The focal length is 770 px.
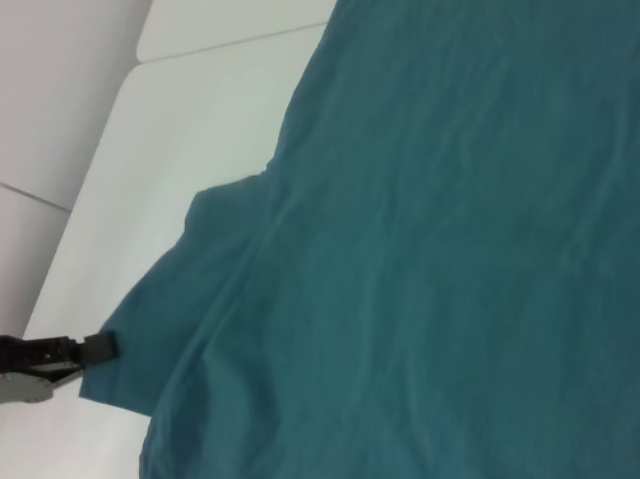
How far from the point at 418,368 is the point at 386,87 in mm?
196

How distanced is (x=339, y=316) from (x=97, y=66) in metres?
0.51

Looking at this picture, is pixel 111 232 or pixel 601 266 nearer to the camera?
pixel 601 266

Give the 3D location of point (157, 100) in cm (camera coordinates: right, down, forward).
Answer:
(-15.6, -13.4, 75.7)

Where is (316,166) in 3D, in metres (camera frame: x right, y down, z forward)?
(-0.002, -0.049, 0.521)

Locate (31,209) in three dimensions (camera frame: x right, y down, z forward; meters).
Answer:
(-0.294, -0.030, 0.809)

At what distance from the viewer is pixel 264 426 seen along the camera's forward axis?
466 millimetres

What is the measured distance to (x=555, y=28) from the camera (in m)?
0.42

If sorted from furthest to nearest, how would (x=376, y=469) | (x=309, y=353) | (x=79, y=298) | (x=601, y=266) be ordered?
(x=79, y=298) → (x=309, y=353) → (x=376, y=469) → (x=601, y=266)

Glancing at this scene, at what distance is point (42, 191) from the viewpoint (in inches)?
32.03

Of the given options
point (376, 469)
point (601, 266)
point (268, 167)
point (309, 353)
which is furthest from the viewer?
point (268, 167)

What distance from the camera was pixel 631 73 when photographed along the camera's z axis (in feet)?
1.21

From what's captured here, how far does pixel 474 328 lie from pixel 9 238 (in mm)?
571

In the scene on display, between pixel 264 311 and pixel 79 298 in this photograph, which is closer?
pixel 264 311

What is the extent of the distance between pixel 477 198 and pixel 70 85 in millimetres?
551

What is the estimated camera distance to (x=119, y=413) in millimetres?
602

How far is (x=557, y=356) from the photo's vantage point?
344mm

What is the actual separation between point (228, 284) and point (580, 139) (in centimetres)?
26.5

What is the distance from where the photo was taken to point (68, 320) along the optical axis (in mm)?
727

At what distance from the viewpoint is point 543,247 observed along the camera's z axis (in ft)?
1.21

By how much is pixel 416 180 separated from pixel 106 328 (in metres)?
0.28

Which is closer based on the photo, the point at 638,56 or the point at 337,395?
the point at 638,56

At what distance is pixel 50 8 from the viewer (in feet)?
2.64
